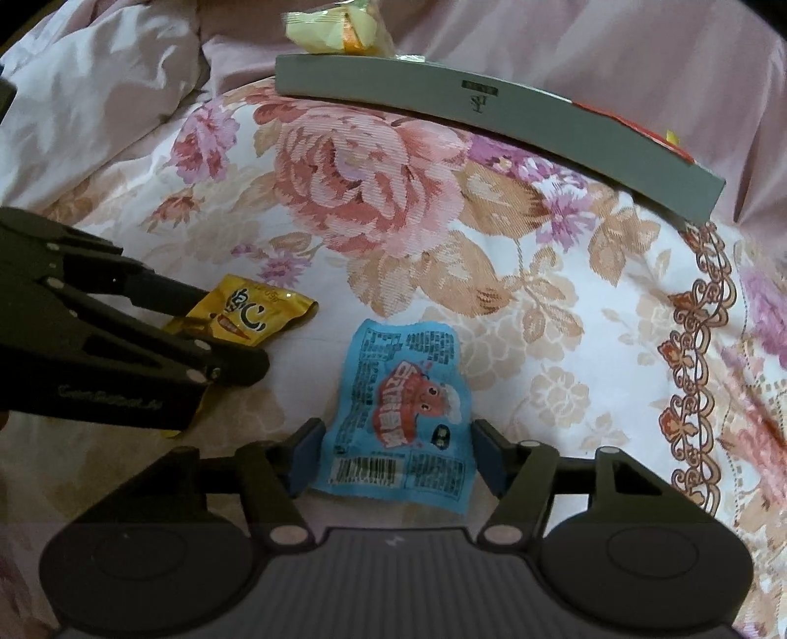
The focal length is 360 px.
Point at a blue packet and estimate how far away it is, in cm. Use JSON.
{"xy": [397, 442], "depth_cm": 12.7}
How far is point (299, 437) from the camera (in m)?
0.110
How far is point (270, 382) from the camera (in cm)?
16.3
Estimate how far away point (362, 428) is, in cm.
13.2
